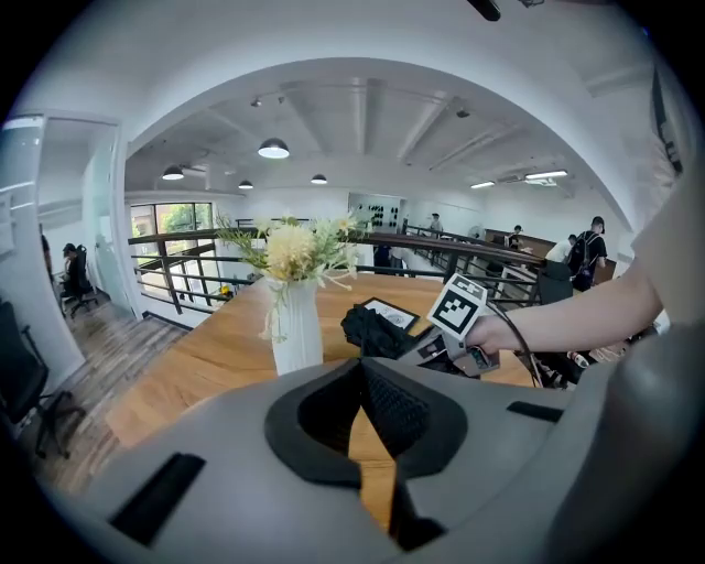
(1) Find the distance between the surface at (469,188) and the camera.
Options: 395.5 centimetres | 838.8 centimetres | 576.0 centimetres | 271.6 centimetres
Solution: 576.0 centimetres
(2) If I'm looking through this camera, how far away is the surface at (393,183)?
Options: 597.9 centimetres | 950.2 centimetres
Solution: 597.9 centimetres
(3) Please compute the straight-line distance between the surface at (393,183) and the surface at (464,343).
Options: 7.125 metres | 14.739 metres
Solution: 7.125 metres
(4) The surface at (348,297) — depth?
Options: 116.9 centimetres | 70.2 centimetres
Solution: 70.2 centimetres
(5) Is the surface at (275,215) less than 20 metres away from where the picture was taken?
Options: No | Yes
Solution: Yes
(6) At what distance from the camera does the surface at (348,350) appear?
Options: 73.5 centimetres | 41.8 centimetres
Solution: 41.8 centimetres
